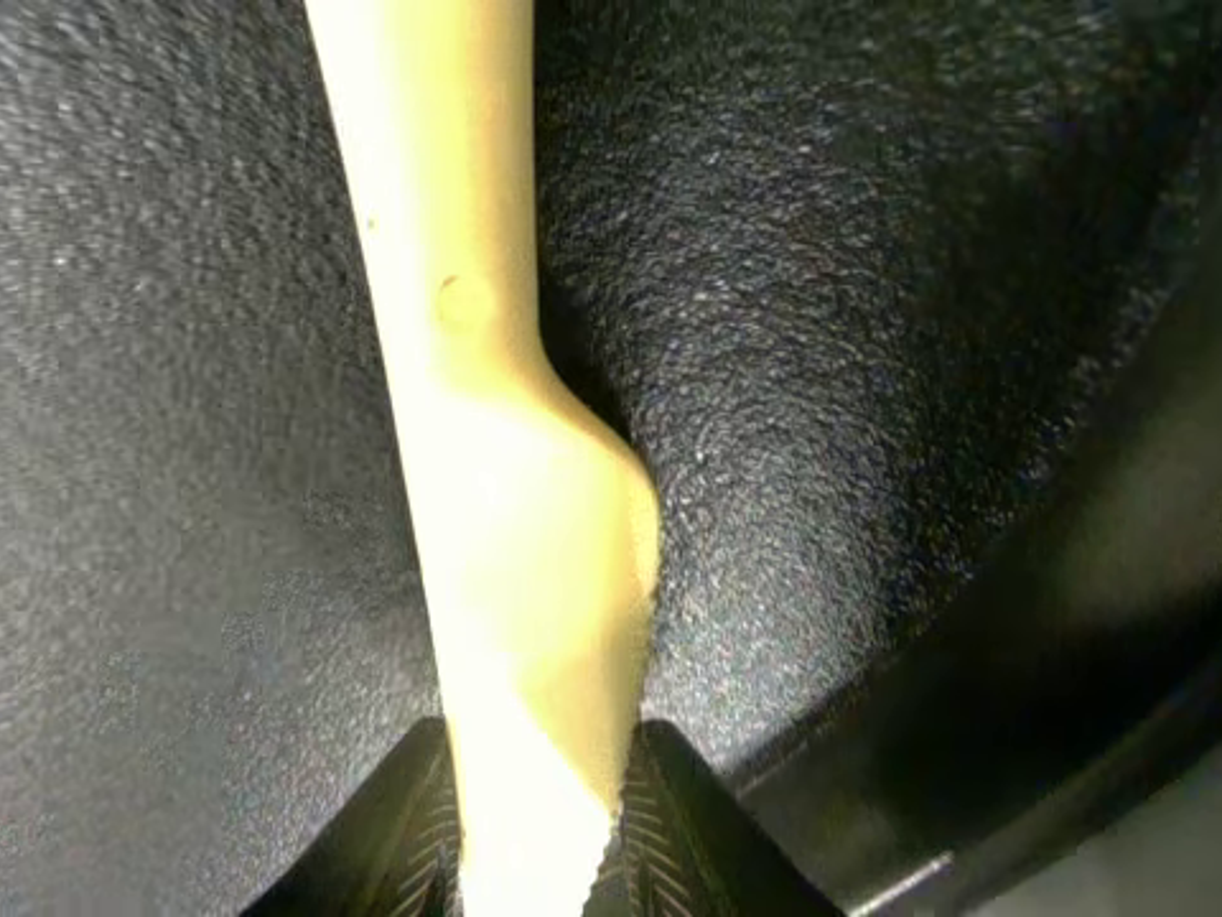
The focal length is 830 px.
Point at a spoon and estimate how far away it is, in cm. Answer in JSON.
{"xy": [500, 513], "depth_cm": 7.4}
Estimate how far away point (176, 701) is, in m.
0.105
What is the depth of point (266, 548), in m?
0.088
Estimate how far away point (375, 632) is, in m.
0.095
